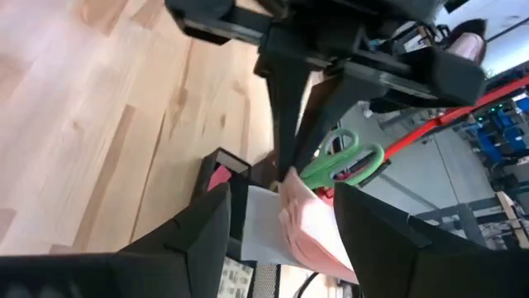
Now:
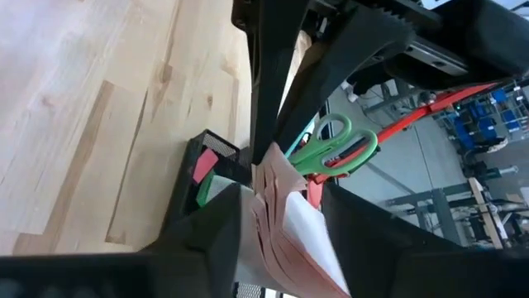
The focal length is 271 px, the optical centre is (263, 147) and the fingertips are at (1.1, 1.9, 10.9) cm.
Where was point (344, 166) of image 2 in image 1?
[352, 179]
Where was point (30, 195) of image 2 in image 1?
[62, 211]
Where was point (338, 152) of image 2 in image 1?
[346, 166]
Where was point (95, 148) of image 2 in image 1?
[118, 165]
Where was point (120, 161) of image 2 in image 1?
[140, 177]
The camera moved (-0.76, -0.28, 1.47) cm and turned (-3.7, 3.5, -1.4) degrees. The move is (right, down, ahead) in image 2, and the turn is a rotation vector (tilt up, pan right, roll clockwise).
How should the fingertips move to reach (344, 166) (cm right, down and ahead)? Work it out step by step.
Match in image 1: (352, 179)
Lens distortion: small
Without the rotation = (352, 179) rotated by (3.7, -3.5, 1.4) degrees = (333, 163)
Disparity in x = 333 − 344 = -11 px
Pixels from centre = 333 − 263 = 70 px
Depth = (focal length × move right − pixels from centre × move ahead) / disparity = (271 × (-0.76) − 70 × 1.47) / (-11) = (-205.96 − 102.9) / (-11) = -308.86 / (-11) = 28.1 cm
Right of the camera = (x − centre x) × depth / focal length = (344 − 263) × 28.1 / 271 = 8.4 cm
Down from the camera = (y − centre y) × depth / focal length = (166 − 147) × 28.1 / 271 = 2.0 cm
Offset = (right, down, depth) − fingertips = (8.4, 2.0, 28.1) − (1.1, 1.9, 10.9) = (7.3, 0.1, 17.2) cm
Between the fingers? no
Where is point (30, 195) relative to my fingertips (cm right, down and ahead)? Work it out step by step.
Match in image 1: (62, 211)
Lens distortion: small
Without the rotation = (62, 211) rotated by (3.7, -3.5, 1.4) degrees = (37, 190)
Disparity in x = 37 − 30 = 7 px, too small to triangulate
Depth ≈ 20.5 cm
Right of the camera ≈ -17.8 cm
Down from the camera ≈ 3.7 cm
Offset = (right, down, depth) − fingertips = (-17.8, 3.7, 20.5) − (1.1, 1.9, 10.9) = (-18.9, 1.8, 9.6) cm
Between the fingers? no
